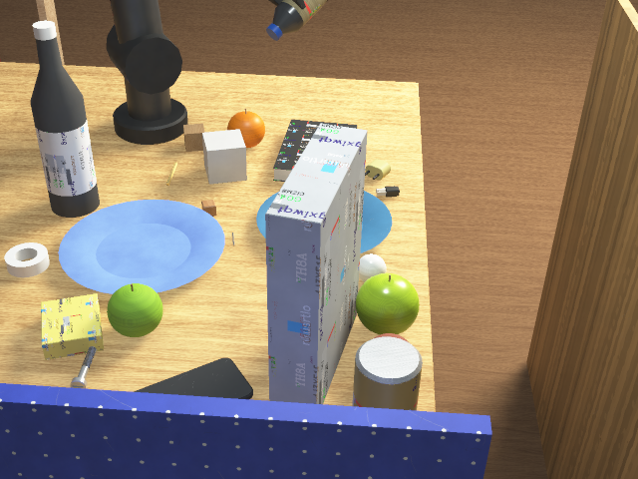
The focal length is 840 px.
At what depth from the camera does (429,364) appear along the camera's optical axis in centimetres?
107.0

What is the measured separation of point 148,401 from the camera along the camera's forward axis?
0.679m

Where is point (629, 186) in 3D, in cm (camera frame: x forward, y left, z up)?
(143.3, -53.2, 9.1)

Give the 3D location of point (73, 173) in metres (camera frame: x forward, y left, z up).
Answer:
(1.282, 0.375, 0.101)

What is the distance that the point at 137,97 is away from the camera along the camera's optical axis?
1495mm

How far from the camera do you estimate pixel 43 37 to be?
1177 millimetres

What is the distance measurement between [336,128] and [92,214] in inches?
19.80

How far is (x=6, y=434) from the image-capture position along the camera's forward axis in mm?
699

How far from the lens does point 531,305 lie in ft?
7.845

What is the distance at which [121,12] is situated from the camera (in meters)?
1.403

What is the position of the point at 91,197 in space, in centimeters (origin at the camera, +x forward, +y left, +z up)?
(132.6, 35.9, 6.7)

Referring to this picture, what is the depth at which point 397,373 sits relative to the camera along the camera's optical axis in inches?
35.45

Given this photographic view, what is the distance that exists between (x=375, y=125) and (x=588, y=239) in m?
0.488

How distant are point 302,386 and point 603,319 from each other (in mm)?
794

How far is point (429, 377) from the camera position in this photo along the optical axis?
1051 mm

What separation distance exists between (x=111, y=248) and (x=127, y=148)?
313mm

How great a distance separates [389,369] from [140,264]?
47.4 cm
